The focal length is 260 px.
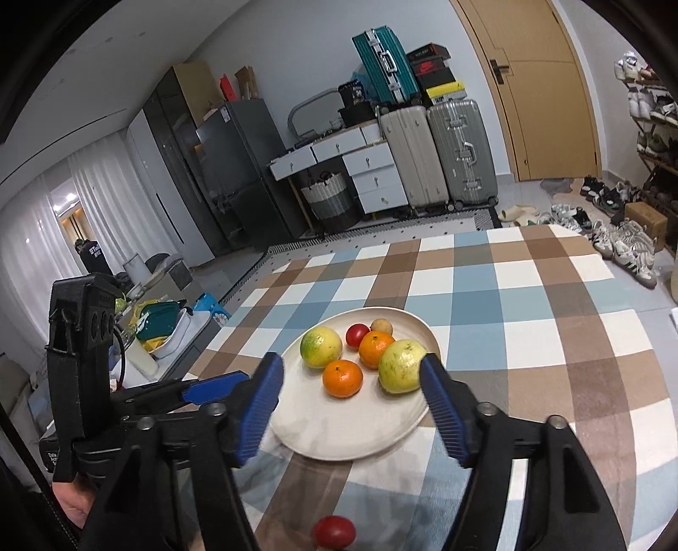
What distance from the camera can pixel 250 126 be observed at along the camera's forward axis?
188.4 centimetres

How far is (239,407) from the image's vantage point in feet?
0.254

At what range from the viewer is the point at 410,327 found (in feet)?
0.968

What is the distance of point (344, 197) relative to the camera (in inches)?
80.66

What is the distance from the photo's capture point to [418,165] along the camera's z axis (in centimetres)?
161.6

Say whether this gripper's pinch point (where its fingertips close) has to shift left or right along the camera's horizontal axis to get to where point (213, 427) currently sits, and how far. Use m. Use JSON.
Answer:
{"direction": "left", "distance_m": 0.044}

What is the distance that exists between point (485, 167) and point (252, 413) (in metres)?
1.870

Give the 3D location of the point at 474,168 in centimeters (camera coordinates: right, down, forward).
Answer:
(82.0, -83.5, 145.8)

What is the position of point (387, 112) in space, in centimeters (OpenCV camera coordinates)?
(25.0, -126.6, 148.3)

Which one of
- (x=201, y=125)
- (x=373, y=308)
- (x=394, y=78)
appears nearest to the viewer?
(x=373, y=308)

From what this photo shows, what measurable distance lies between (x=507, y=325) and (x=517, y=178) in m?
2.314

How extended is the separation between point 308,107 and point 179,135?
5.172 ft

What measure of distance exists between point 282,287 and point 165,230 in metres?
3.807

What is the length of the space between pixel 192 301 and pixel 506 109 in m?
2.900

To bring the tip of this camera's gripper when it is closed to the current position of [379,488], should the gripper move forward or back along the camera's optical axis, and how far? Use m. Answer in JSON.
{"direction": "forward", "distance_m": 0.042}

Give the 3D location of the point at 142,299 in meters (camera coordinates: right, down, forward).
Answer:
(-1.158, 0.031, 1.097)

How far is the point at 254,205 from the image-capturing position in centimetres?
228.6

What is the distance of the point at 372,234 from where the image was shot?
1865mm

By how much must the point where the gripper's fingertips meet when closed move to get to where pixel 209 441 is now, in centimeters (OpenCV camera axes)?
(-4.3, 0.7, -7.1)

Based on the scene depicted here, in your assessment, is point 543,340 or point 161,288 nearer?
point 543,340

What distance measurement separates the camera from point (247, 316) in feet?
1.648

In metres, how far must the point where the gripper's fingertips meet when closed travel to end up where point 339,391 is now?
0.137

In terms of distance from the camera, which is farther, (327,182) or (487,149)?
(327,182)

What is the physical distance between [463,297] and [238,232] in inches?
117.94

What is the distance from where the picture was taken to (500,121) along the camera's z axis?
1.566 metres

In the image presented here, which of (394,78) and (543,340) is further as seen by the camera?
(394,78)

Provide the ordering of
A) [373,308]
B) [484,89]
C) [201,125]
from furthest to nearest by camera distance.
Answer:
1. [201,125]
2. [484,89]
3. [373,308]
